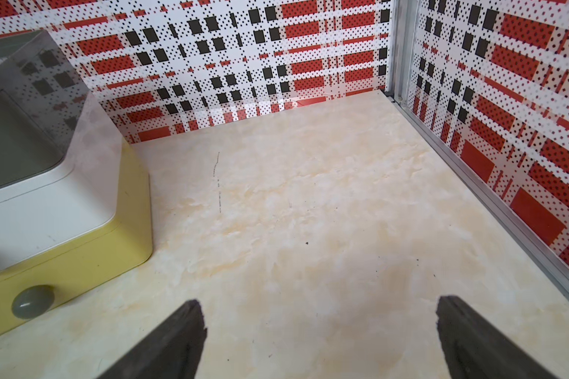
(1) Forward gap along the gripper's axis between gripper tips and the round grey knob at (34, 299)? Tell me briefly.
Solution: Looks like 4.1 inches.
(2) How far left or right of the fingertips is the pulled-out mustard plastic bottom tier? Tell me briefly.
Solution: 10.1 inches to the left or so.
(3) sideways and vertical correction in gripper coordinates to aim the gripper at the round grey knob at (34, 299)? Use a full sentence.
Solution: The gripper should go 11.2 inches to the left and 4.9 inches down.
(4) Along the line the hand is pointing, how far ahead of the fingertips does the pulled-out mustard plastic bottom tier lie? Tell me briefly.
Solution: 5.3 inches along the approach axis.
